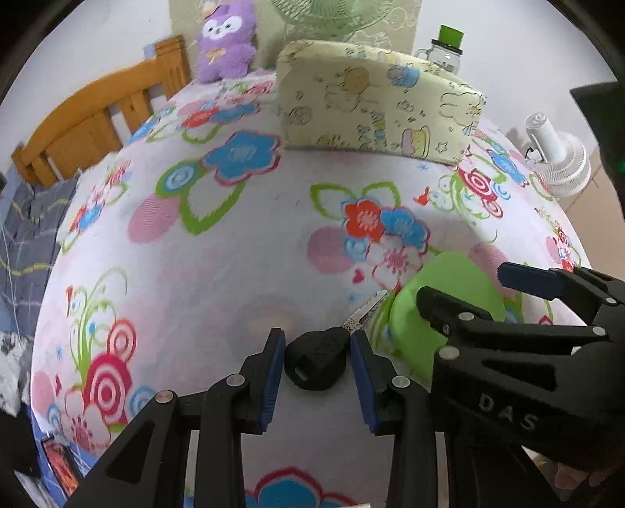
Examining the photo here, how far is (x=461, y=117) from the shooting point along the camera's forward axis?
6.43 inches

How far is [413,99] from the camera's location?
0.155 meters

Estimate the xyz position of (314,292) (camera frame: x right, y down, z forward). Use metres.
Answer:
(-0.001, 0.012, 0.144)

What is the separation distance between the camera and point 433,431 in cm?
5.1

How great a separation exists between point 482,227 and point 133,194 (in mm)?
344

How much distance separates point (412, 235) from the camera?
0.554 ft

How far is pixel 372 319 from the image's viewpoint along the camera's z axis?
138 mm

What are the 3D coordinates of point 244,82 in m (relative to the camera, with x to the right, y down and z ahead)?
(-0.140, -0.376, 0.347)

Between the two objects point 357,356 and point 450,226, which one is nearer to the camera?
point 357,356

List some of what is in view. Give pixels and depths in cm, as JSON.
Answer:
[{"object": "black-headed metal key", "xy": [317, 362], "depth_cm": 11.2}, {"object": "flower-printed bed sheet", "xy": [234, 254], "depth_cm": 15.5}]

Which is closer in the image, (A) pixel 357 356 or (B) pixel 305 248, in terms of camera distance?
(A) pixel 357 356

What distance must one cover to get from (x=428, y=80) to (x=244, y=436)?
283 mm

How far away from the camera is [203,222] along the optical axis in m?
0.167

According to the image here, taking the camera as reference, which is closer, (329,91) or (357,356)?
(357,356)

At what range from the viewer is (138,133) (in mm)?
257

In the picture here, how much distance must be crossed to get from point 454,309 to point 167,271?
177mm

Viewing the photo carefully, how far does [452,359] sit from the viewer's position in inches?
2.47

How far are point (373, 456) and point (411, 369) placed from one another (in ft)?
0.179
